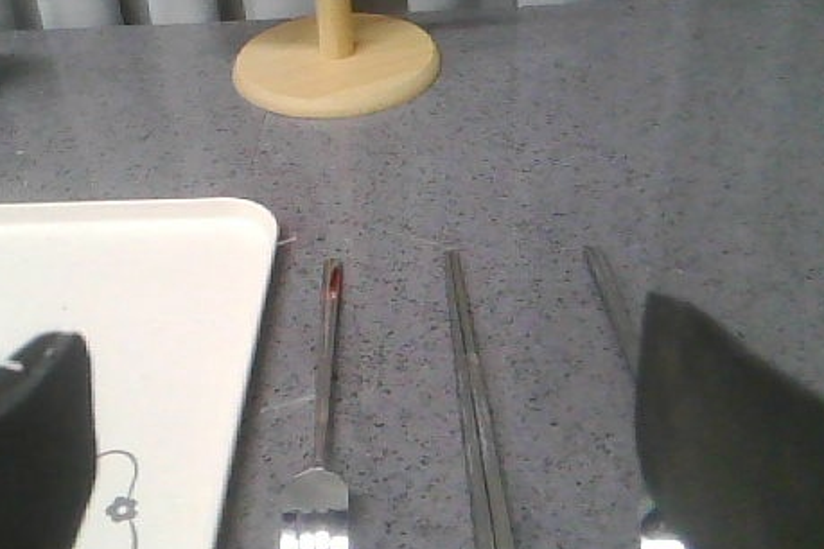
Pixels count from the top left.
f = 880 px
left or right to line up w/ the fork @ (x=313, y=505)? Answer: left
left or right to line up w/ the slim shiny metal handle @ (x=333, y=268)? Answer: left
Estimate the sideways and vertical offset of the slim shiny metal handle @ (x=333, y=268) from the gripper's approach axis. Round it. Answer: left: 2cm, then down: 14cm
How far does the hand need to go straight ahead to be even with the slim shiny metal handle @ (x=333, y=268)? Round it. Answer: around 30cm
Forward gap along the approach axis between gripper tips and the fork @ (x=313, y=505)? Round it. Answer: around 17cm
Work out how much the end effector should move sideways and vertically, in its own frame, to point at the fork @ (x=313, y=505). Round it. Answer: left: 2cm, then down: 17cm
